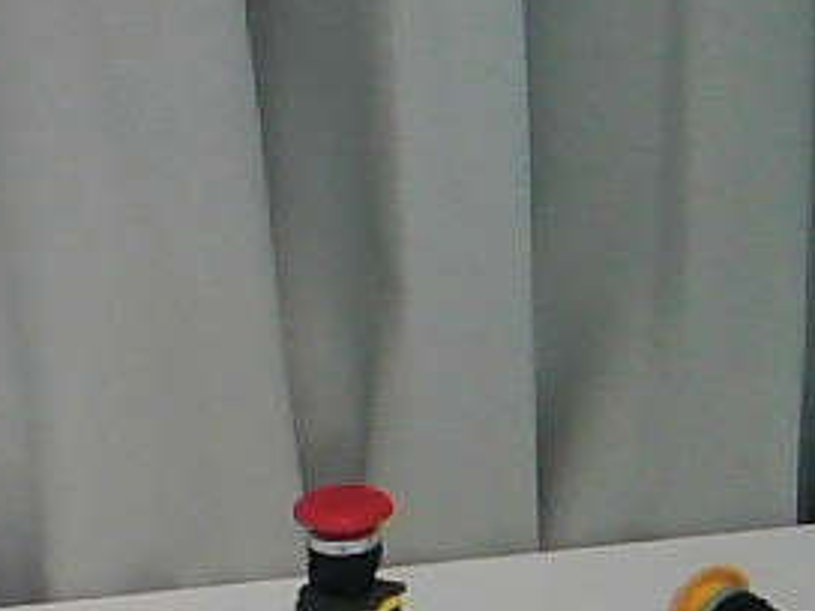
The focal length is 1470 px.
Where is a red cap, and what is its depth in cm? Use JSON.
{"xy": [340, 510], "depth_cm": 56.2}
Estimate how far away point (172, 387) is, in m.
0.644
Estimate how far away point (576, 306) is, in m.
0.654
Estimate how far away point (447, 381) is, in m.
0.644
